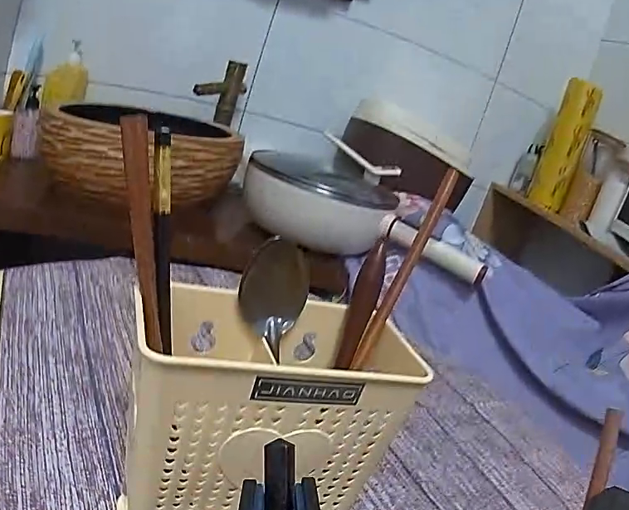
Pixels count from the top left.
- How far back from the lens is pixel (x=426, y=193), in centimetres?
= 107.2
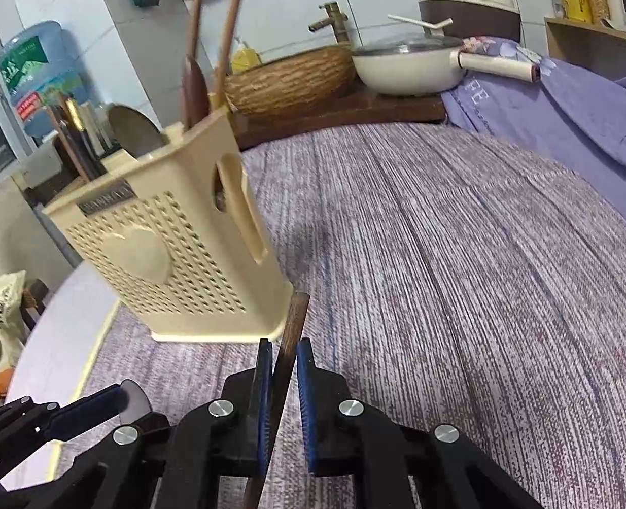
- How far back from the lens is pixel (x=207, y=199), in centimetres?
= 15.0
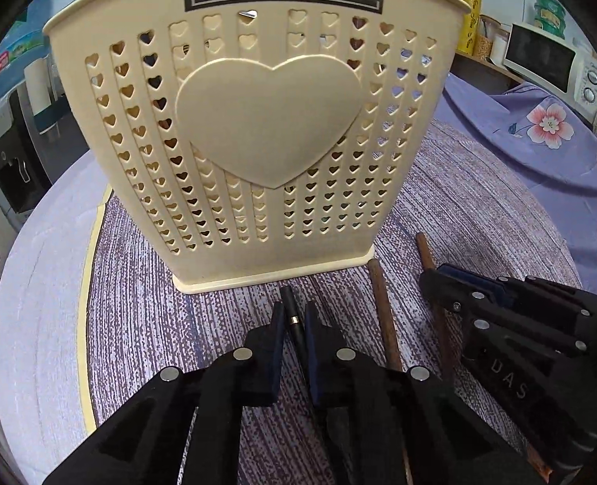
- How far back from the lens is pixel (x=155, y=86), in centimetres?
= 4.7
